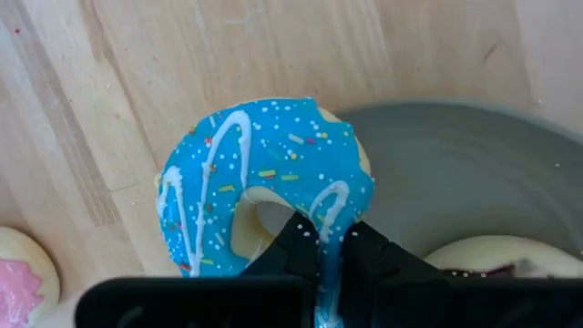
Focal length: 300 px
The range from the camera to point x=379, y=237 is 3.0 inches.
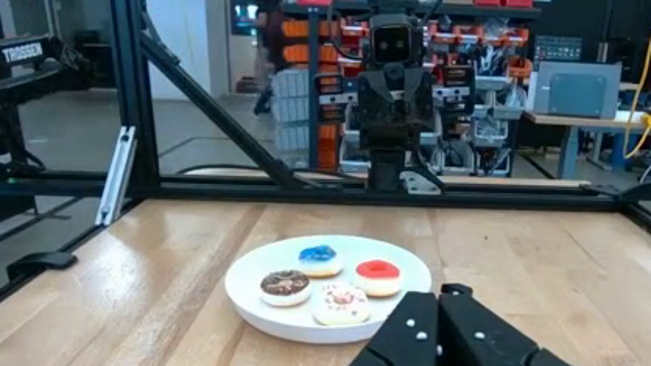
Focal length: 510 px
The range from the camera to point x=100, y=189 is 32.0 inches.
